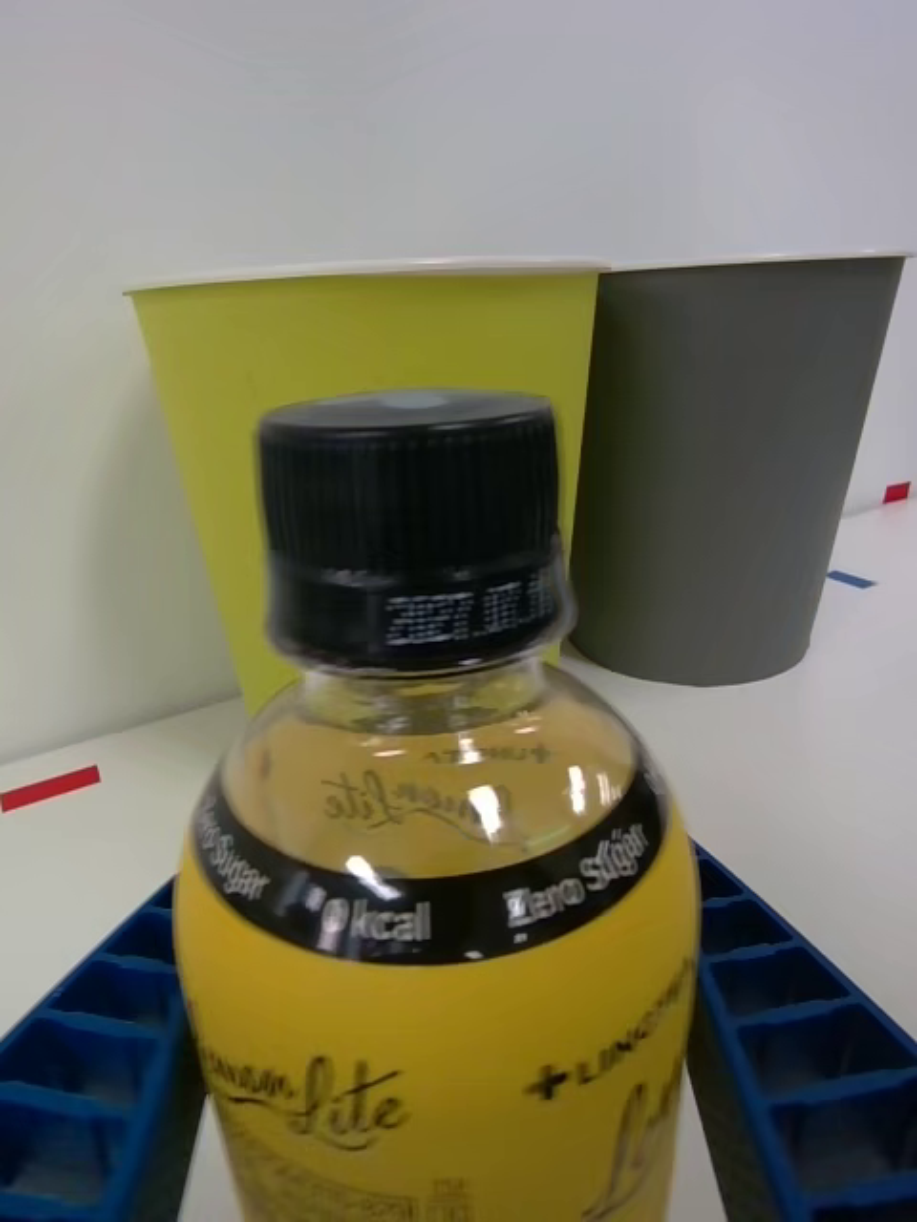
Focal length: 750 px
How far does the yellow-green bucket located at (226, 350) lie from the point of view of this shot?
around 25.9 cm
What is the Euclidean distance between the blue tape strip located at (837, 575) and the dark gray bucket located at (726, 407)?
around 29.5 cm
